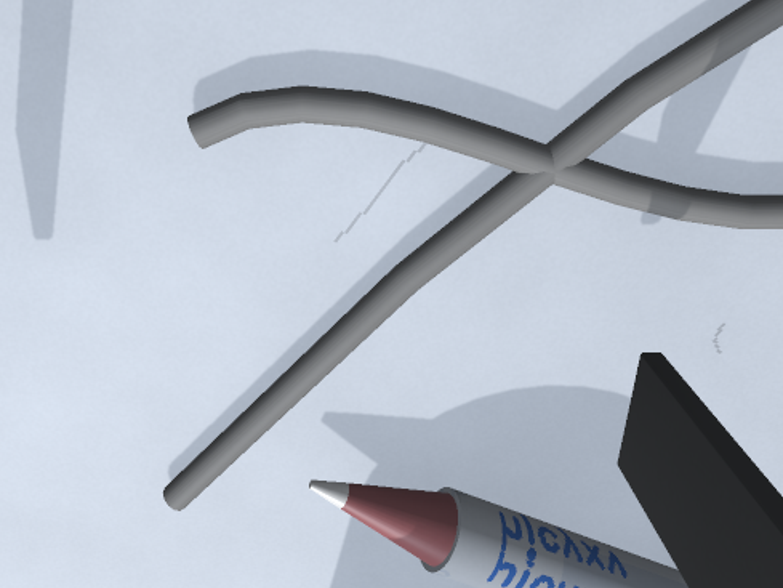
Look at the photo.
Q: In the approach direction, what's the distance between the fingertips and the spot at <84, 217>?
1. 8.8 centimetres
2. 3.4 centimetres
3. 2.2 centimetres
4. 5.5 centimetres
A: 3.
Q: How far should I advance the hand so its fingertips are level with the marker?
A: 1.2 centimetres.
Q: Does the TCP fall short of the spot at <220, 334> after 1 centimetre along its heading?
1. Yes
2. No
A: 1.
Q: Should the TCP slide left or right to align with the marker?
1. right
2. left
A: 1.
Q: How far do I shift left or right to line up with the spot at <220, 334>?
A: Left: 1.6 centimetres.
